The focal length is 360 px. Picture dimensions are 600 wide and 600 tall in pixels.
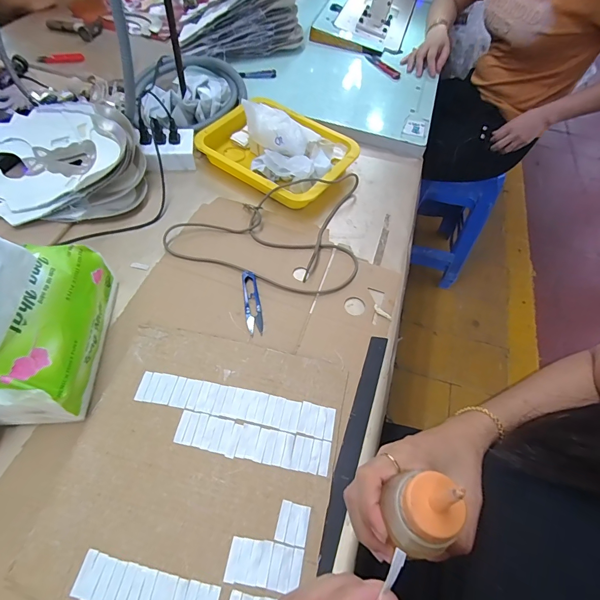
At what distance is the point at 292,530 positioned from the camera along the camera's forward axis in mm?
361

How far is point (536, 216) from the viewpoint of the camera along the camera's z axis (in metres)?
1.719

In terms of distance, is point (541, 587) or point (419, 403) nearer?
point (541, 587)

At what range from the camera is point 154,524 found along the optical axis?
358mm

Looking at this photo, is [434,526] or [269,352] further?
[269,352]

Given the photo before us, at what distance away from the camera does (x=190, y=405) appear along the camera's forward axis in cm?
42.4

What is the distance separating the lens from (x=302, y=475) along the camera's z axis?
0.390 metres

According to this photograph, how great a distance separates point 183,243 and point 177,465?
1.043 ft

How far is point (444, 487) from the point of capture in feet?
0.697

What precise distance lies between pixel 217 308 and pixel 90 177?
0.949ft

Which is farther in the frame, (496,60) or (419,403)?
(419,403)

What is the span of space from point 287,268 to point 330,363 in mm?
163

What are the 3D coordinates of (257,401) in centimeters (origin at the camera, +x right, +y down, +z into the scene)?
(-5.1, 12.2, 43.1)

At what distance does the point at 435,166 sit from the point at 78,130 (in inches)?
33.49

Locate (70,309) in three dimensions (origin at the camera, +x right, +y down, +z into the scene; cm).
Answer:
(-25.5, 1.1, 39.7)

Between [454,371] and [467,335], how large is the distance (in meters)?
0.168

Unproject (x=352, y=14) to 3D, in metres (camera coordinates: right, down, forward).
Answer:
(0.135, -0.741, 0.929)

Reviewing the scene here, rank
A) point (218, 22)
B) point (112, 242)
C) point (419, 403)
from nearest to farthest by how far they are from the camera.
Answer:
1. point (112, 242)
2. point (218, 22)
3. point (419, 403)

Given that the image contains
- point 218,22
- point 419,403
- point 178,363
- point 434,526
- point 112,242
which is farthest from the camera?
point 419,403

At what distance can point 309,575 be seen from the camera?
0.342 metres

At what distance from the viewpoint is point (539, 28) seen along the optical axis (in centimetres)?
76.8

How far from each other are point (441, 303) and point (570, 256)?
28.37 inches

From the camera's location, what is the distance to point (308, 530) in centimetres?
36.4
